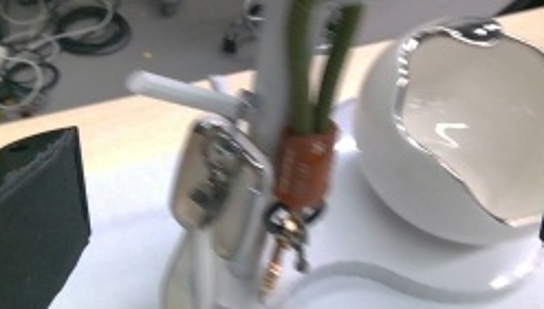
Q1. How far from the orange tag at (302, 168) is the spot at (58, 96)? No need to be exact.
A1. 1198 mm

Q2. Of the spot at (448, 173) and the orange tag at (302, 168), which is a longer way from the camera?
A2. the spot at (448, 173)

Q3. How far from the spot at (448, 173) is the spot at (291, 230)? No need to be exact.
A3. 88 mm

Q4. the spot at (419, 186) vs the spot at (146, 14), which is further away
A4. the spot at (146, 14)

